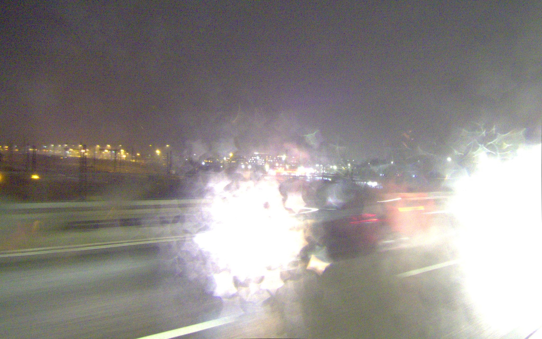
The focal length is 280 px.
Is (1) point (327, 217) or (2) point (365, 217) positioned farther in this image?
(2) point (365, 217)

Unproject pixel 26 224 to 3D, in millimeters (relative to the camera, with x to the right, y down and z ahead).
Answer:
(-5292, 1086, 5972)

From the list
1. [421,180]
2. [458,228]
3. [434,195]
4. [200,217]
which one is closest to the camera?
[200,217]

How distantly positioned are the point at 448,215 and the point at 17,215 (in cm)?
1256

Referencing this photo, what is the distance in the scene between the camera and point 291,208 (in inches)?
188

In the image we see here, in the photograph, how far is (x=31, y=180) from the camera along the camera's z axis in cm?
763

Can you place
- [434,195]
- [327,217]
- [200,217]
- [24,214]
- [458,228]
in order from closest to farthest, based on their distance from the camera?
[327,217], [24,214], [200,217], [458,228], [434,195]

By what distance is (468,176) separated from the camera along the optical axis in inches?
883

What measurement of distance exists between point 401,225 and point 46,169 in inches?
369

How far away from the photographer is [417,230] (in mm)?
6116

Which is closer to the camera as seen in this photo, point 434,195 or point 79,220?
point 79,220

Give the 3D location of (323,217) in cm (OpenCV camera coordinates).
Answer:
(83, 72, 458)

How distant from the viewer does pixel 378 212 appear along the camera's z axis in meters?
5.25

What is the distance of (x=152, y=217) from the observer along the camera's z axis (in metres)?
6.91

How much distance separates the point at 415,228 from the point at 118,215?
7033 mm

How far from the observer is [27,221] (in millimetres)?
6106

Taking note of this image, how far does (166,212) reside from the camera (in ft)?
25.5

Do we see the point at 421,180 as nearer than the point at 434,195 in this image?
No

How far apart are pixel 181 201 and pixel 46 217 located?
3.13 m

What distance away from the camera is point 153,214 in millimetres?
7220

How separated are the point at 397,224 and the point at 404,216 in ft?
0.77

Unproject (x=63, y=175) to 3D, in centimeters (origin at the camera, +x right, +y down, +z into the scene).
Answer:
(-609, 10, 806)

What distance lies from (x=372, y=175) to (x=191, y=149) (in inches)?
718
